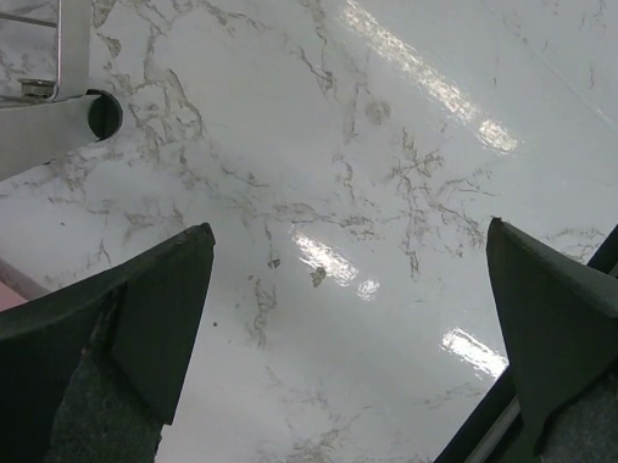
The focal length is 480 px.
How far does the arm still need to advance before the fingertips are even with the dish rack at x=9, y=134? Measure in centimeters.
0.6 cm

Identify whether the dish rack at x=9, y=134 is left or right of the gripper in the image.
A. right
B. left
B.

